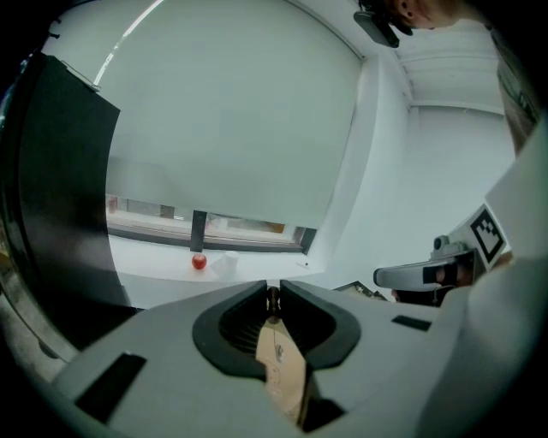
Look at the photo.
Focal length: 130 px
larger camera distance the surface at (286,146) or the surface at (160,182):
The surface at (286,146).
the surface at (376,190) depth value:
93.7 centimeters.
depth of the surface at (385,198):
107.6 centimeters.
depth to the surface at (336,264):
102.3 centimeters.
